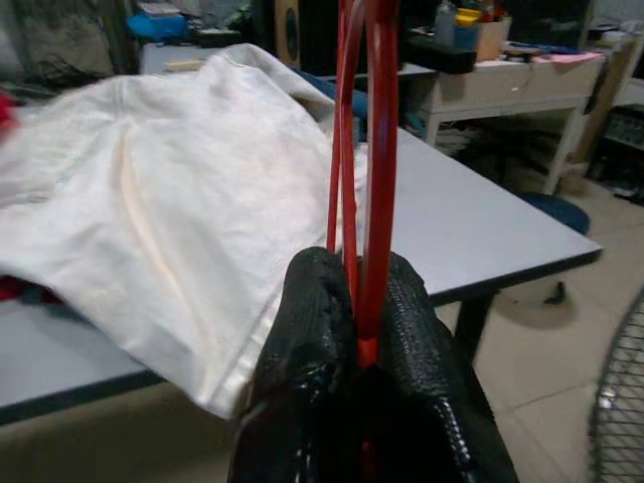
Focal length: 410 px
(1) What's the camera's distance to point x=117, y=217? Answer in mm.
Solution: 259 millimeters
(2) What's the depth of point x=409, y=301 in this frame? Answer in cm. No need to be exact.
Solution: 7 centimeters
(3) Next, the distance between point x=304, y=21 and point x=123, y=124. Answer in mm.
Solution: 655 millimeters
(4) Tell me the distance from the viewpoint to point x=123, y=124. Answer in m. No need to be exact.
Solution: 0.32 meters
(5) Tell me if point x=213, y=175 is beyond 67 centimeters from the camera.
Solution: no
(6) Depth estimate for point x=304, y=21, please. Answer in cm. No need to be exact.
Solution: 85 centimeters
